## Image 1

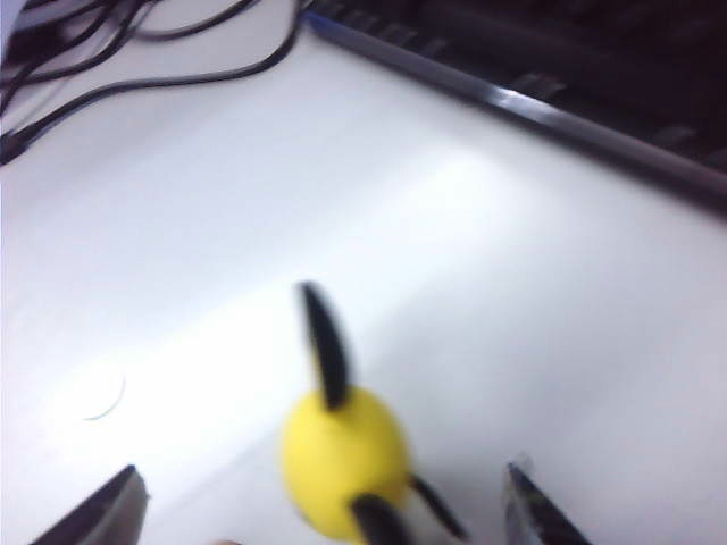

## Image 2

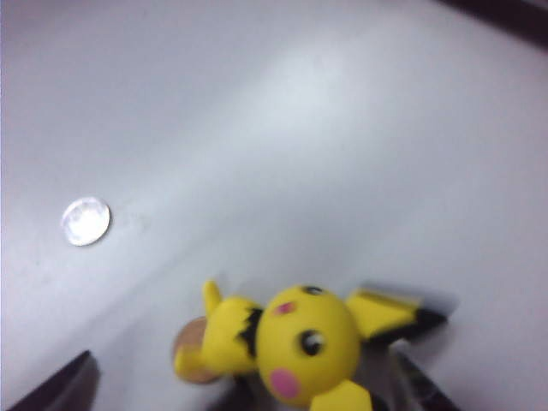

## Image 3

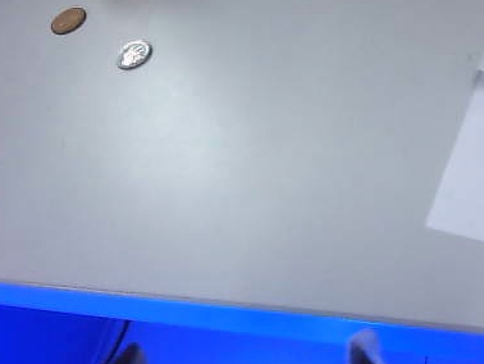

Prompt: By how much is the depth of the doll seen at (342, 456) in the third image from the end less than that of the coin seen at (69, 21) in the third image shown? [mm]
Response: 213 millimeters

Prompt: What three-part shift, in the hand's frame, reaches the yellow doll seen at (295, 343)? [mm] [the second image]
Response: right 13 millimeters, then up 0 millimeters, then forward 4 millimeters

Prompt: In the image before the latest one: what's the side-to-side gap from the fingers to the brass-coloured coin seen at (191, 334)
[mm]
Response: left 21 millimeters

